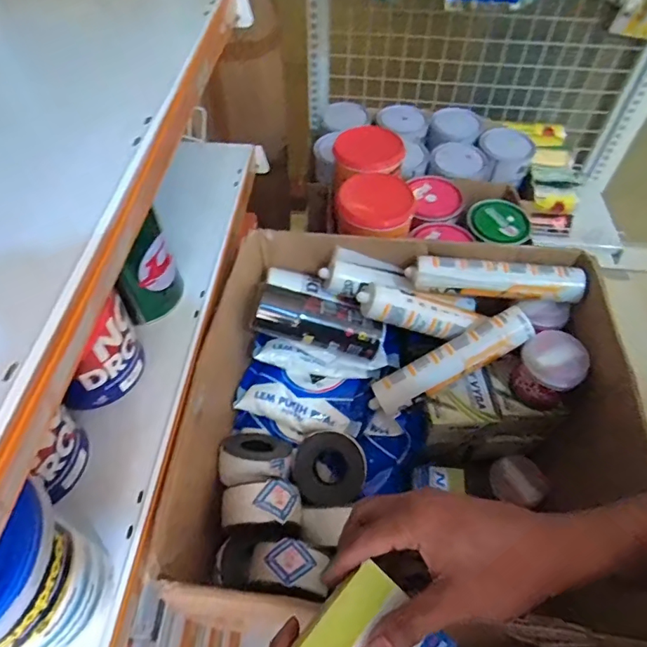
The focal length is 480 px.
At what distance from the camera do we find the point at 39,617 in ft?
0.961

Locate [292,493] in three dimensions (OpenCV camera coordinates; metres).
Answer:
(-0.035, 0.188, 0.532)

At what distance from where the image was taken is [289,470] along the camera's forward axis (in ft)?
1.883

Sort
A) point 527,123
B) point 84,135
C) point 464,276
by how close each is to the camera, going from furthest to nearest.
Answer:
point 527,123
point 84,135
point 464,276

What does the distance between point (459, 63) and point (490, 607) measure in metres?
1.593

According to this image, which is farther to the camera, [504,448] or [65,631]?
[504,448]

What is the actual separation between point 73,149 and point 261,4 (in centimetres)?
91.4

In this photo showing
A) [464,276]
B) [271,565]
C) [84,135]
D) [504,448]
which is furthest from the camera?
[84,135]

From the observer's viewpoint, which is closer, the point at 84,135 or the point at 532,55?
the point at 84,135

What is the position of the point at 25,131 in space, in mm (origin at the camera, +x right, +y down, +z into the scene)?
(-433, -279, 698)

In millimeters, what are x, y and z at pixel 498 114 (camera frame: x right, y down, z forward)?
(593, -707, 1626)

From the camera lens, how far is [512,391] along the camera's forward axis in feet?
2.079

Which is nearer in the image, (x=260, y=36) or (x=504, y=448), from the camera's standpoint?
(x=504, y=448)

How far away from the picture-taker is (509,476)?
0.704 meters

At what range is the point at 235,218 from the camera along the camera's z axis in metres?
0.664

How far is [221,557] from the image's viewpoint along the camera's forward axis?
53.8 cm

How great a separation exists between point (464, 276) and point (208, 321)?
1.064 ft

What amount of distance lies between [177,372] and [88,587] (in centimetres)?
21.8

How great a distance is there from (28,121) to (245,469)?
23.44 inches

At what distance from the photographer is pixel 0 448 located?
237mm

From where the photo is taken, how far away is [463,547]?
0.928 ft

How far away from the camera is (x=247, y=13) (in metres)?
0.624

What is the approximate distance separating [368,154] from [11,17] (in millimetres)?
526
